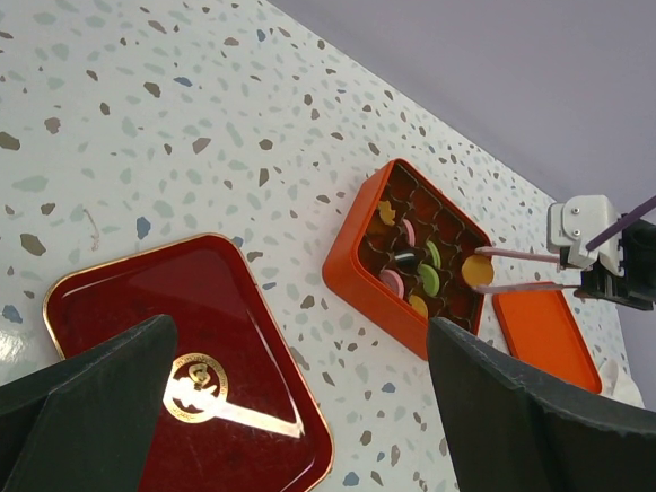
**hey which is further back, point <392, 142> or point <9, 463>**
Point <392, 142> is the farther one.

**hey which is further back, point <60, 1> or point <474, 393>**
Point <60, 1> is the farther one.

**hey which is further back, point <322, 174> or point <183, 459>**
Point <322, 174> is the farther one.

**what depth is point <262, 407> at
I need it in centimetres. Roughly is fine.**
I'd estimate 38 cm.

